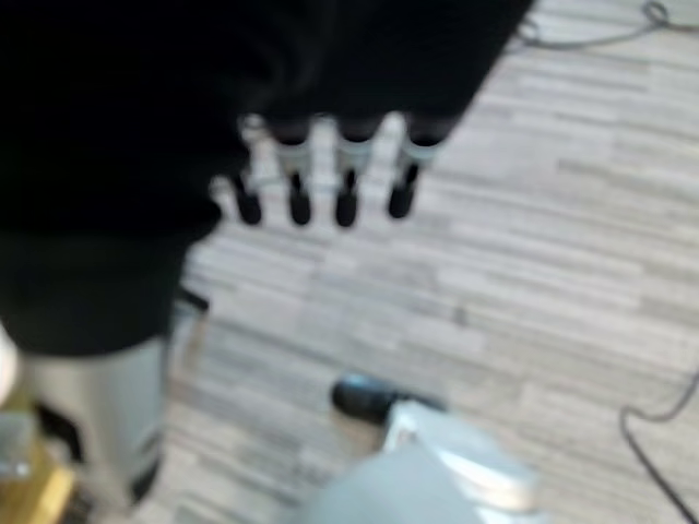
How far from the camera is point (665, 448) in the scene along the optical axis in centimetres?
50.0

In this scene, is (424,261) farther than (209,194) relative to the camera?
Yes

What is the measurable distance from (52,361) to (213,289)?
65.7 cm

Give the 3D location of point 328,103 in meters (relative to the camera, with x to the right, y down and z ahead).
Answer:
(-0.001, -0.044, 0.086)

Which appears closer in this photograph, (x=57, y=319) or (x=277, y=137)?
(x=57, y=319)

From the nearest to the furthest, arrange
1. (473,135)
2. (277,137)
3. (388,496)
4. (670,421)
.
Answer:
(277,137) → (388,496) → (670,421) → (473,135)

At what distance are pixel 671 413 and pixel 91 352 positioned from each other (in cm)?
73.8

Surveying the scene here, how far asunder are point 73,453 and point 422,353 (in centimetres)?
55.8

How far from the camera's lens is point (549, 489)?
1.658 ft

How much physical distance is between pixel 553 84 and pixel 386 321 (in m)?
0.659

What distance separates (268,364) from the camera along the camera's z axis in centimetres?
63.9

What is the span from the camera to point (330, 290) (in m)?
0.670

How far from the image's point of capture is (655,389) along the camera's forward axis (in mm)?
529

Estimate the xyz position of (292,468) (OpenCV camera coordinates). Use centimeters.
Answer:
(-6.8, 31.4, 57.1)

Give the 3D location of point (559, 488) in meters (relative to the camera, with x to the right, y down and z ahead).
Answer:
(0.332, 0.307, 0.505)

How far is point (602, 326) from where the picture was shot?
1.879 feet

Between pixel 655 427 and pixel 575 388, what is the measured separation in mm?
118

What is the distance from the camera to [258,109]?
0.068m

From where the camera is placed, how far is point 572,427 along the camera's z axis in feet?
1.734

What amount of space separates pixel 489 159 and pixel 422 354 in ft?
1.426

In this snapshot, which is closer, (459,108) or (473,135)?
(459,108)

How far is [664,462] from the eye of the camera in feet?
1.622

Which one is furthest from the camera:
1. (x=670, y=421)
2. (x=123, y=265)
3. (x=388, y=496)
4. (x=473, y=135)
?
(x=473, y=135)
